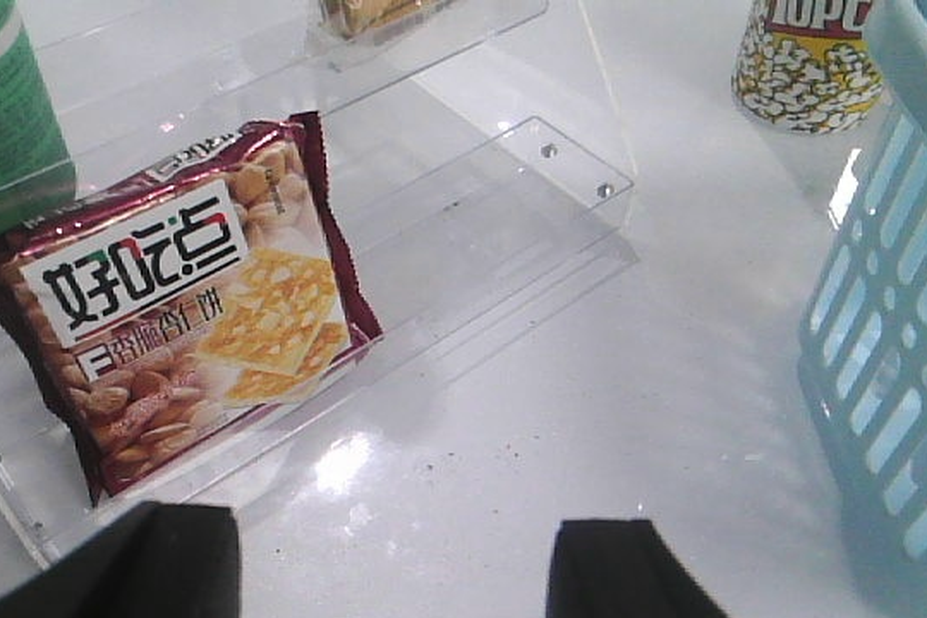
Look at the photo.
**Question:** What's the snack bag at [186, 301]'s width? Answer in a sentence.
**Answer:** From the image, the width of the snack bag at [186, 301] is estimated at 134 mm.

